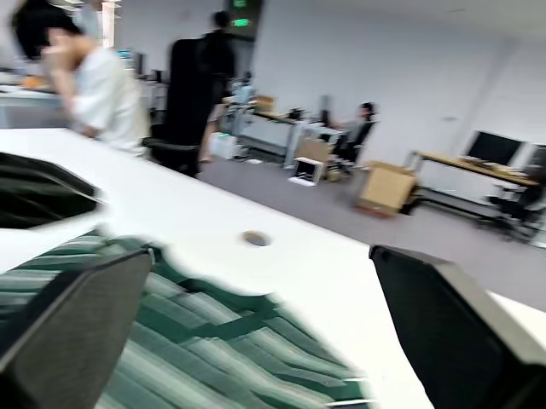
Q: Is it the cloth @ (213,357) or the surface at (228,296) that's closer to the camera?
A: cloth @ (213,357)
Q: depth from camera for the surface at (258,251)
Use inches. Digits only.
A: 15.8
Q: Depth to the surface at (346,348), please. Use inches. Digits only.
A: 10.6
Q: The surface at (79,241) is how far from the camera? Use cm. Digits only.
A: 32.8
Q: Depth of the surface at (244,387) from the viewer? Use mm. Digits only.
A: 214
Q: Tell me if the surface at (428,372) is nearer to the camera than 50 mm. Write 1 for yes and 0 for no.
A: 0
